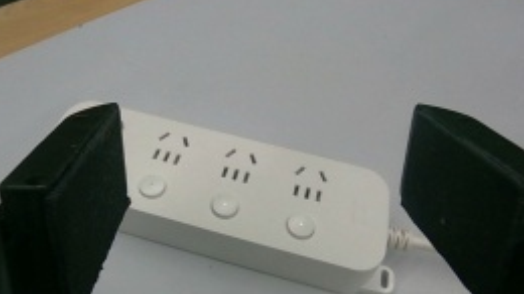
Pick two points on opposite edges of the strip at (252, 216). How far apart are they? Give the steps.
Physical size ≈ 7.2 cm
Edges: (240, 263), (271, 145)
Size in pixels = sqrt((271 - 240)^2 + (263 - 145)^2) = 122 px
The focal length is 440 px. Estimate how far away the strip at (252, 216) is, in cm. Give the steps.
Depth = focal length * physical size / size in pixels = 440 * 7.2 / 122 = 26.0 cm
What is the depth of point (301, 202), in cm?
24.2
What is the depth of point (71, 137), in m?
0.09
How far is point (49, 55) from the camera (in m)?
0.35
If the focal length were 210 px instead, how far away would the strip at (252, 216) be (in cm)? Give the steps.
Depth = focal length * physical size / size in pixels = 210 * 7.2 / 122 = 12.4 cm
